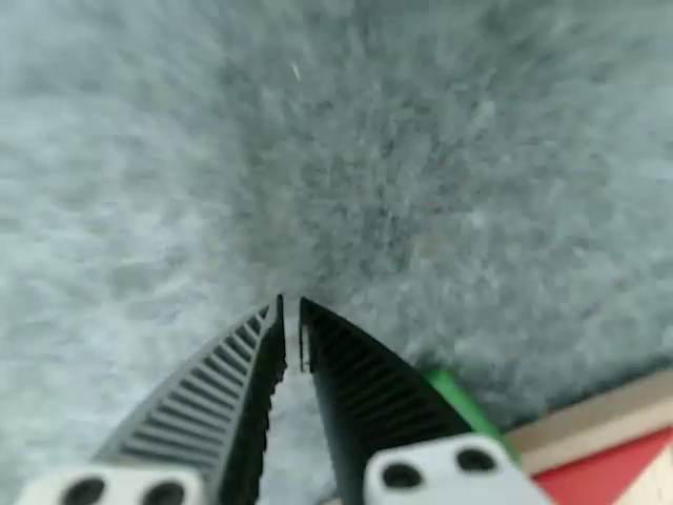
<question>What distance is the spot at pixel x=323, y=195 from the camera at? Use centimeters. Leave out the unit.</question>
<answer>10.6</answer>
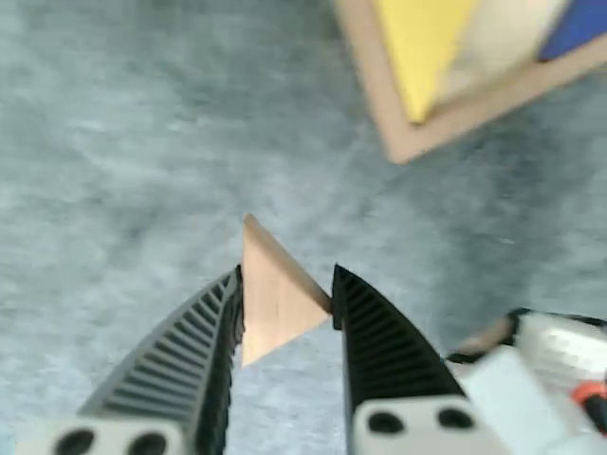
<question>What distance is the spot at pixel x=431, y=126 from the camera at? Use centimeters. Leave out the unit.</question>
<answer>15.9</answer>
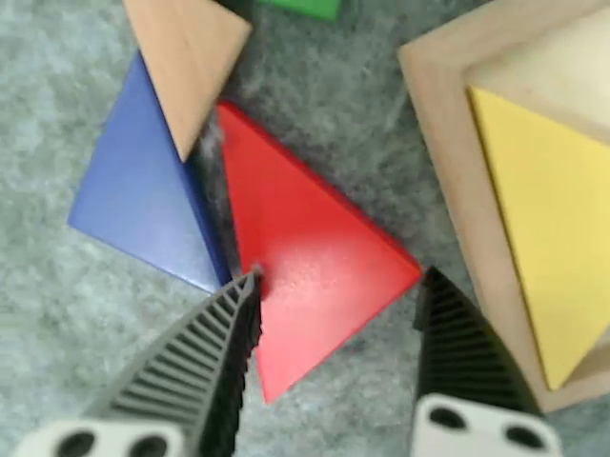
<question>What distance is the spot at pixel x=497, y=44 from the camera at? Use centimeters. Leave out the unit.</question>
<answer>9.3</answer>
